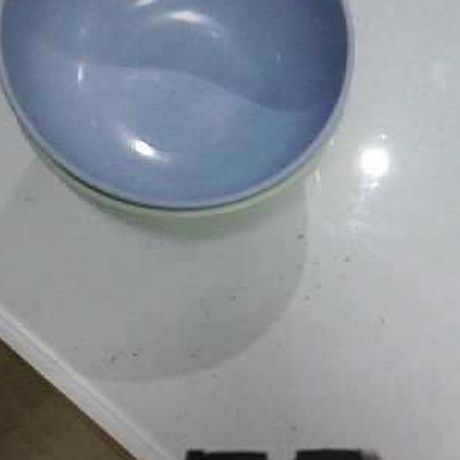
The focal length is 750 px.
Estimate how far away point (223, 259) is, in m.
0.335
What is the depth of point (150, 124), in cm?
33.5
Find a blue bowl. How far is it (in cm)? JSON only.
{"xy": [178, 83], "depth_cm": 34.0}
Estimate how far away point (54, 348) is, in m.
0.317
